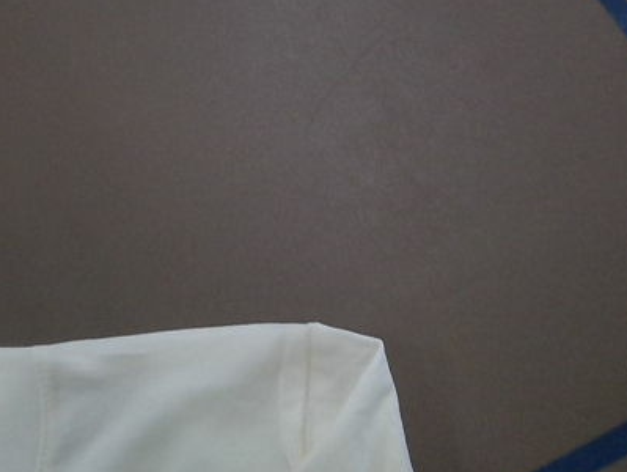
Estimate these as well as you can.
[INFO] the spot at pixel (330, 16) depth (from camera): 0.340 meters.
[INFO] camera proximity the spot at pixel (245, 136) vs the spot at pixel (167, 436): The spot at pixel (167, 436).
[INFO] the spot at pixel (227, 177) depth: 0.316 meters.
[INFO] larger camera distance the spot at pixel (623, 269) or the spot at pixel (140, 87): The spot at pixel (140, 87).
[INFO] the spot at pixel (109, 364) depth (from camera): 0.291 meters.
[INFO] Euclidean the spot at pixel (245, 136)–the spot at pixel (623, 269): 0.165 meters.
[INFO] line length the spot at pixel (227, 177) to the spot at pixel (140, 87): 0.065 meters.
